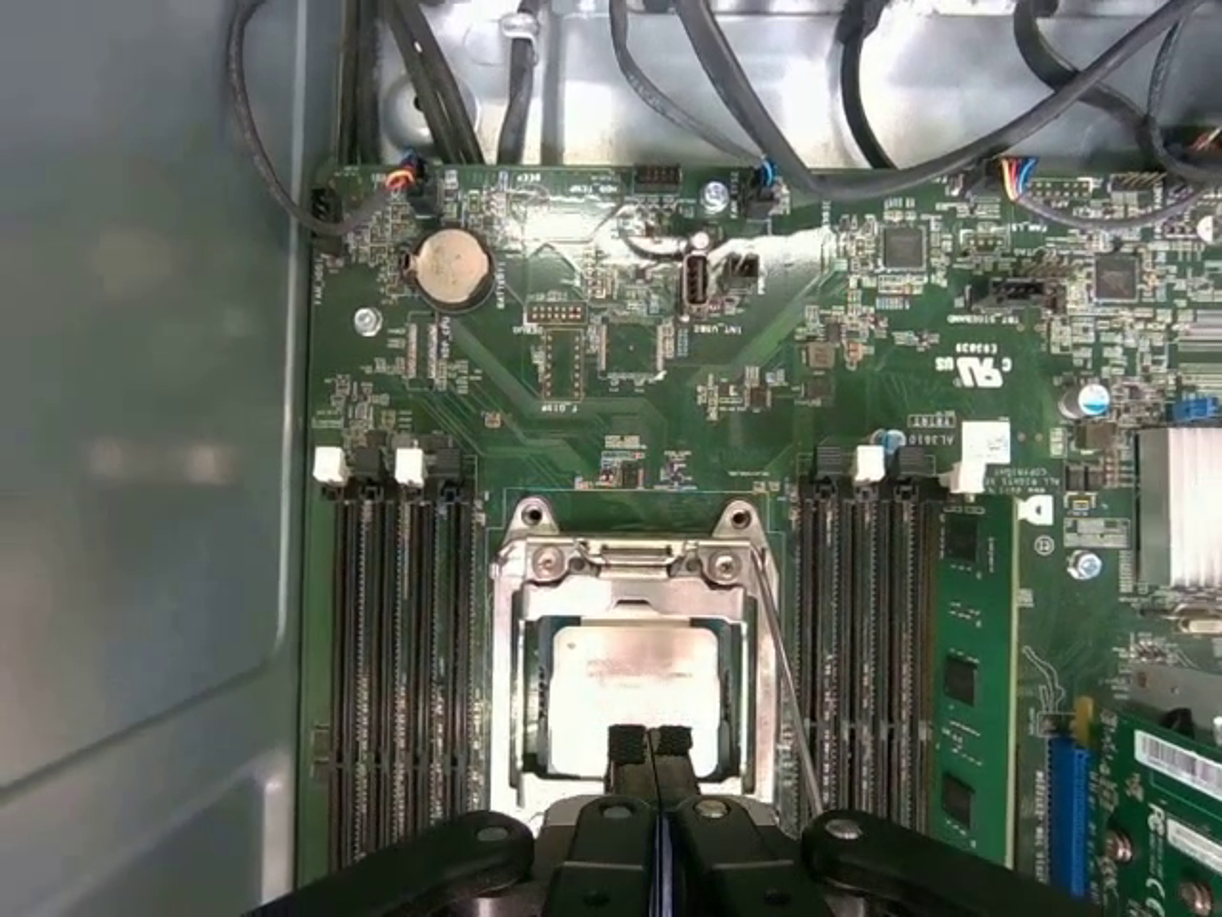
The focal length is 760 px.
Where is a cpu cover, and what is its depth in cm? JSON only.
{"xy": [512, 669], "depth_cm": 20.2}
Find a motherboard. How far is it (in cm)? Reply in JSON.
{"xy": [631, 384], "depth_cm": 20.6}
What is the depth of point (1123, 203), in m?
0.205
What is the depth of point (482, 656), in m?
0.203
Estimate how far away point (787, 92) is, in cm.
22.0
